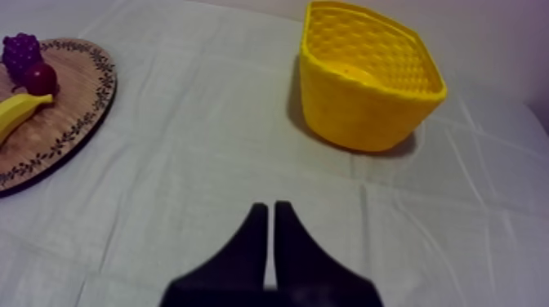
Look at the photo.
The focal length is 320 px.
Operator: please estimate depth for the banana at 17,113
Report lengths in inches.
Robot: About 11.0 inches from the camera.
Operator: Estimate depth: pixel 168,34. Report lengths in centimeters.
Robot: Close to 47.3 centimeters.
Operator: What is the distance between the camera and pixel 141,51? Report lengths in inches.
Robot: Close to 16.9 inches.
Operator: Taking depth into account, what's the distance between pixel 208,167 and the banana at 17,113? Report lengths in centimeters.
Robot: My estimate is 25.4 centimeters.
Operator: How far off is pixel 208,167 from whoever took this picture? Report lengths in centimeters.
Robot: Estimated at 32.1 centimeters.
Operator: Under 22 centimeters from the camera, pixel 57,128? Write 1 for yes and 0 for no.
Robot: 0
